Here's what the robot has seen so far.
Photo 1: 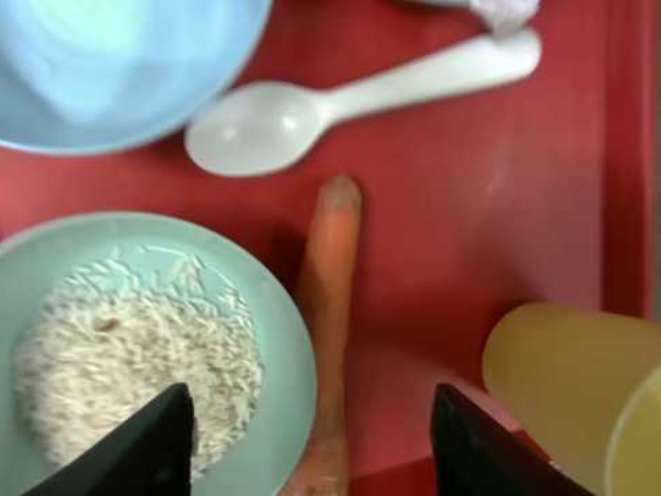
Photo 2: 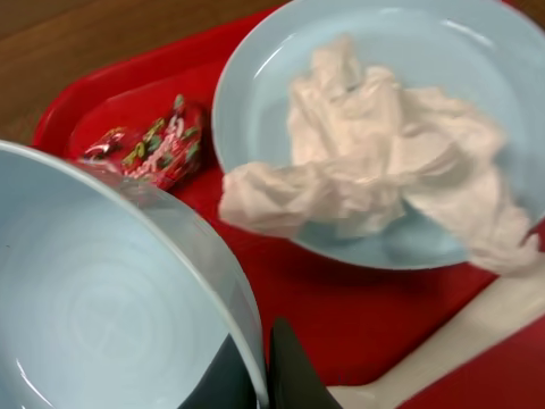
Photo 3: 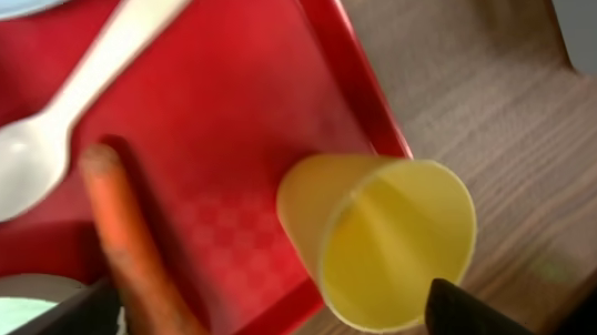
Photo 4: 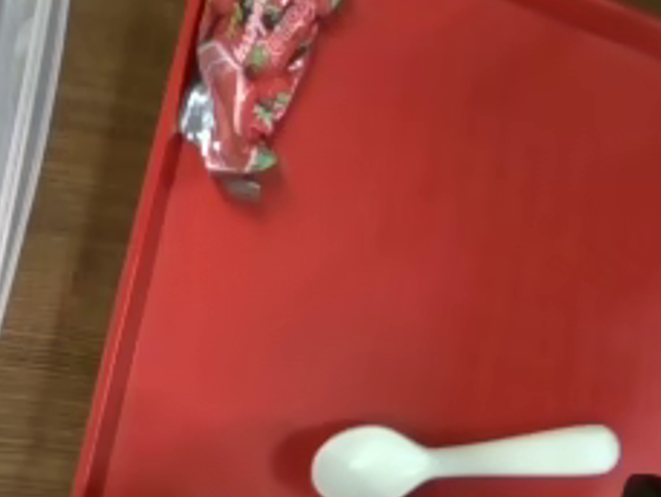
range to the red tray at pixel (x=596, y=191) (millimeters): 486
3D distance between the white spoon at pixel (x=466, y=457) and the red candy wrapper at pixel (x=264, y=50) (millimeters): 194
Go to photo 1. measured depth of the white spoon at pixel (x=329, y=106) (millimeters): 178
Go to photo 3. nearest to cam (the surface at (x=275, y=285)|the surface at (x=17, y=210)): surface at (x=17, y=210)
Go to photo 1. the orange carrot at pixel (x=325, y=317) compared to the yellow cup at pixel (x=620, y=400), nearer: yellow cup
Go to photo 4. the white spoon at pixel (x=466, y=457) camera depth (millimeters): 422
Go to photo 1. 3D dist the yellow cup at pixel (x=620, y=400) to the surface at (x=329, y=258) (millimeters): 108
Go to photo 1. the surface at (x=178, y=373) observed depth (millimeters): 169
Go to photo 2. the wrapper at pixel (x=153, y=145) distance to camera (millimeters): 219
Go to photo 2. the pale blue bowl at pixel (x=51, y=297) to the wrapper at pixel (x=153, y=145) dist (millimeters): 121
